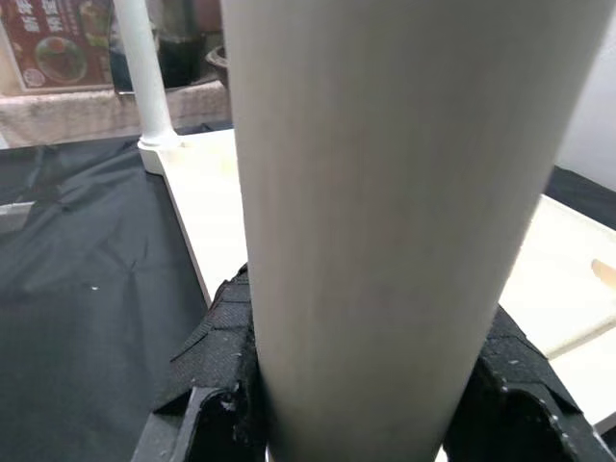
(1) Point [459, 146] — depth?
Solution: 0.045 m.
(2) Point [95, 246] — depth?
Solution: 0.380 m.
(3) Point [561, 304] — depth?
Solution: 0.307 m.
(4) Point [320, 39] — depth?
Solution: 0.042 m.
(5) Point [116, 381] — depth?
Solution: 0.258 m.
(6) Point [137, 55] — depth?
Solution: 0.458 m.
